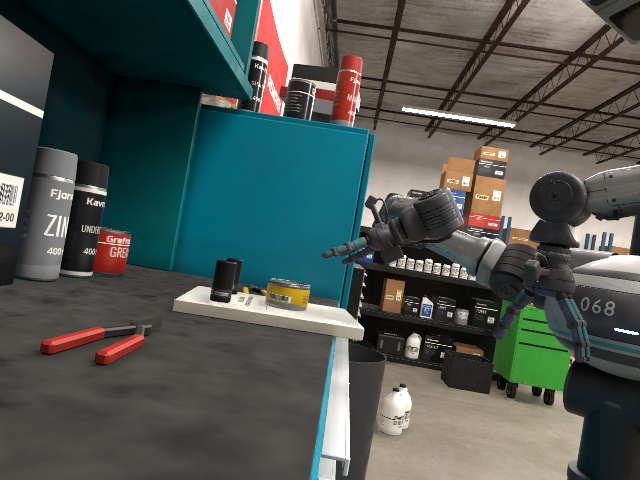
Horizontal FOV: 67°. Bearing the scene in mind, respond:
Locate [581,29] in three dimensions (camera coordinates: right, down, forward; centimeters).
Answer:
(370.9, -298.5, 681.6)

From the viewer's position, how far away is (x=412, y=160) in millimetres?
13114

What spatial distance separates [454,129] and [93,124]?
40.664 feet

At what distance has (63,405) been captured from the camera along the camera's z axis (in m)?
0.305

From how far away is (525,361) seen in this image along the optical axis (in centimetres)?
454.1

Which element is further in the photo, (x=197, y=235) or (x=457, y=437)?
(x=457, y=437)

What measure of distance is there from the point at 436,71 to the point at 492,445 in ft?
24.610

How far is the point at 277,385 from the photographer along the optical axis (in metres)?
0.424

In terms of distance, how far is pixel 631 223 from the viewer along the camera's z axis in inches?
501.90

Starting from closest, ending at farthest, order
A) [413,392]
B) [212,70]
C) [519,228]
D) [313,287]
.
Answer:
[212,70], [313,287], [413,392], [519,228]

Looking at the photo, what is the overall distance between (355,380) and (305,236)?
0.897 m

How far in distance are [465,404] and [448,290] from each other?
186.9cm

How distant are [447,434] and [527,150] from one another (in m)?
11.346

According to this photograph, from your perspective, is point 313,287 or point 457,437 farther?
point 457,437

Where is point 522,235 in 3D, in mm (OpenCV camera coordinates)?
(5084, -113, 12066)

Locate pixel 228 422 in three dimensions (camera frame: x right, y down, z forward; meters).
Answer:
(-0.061, 0.123, 0.323)

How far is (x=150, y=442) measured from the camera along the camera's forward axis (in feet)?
0.901

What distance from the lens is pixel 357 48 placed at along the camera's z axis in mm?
8629

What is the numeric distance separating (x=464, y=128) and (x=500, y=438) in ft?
33.411

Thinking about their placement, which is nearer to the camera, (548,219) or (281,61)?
(548,219)

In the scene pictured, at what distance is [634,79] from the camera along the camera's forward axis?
808.9cm

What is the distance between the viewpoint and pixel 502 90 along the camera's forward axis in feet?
30.963

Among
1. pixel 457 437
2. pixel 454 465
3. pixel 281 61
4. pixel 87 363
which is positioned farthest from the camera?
pixel 281 61
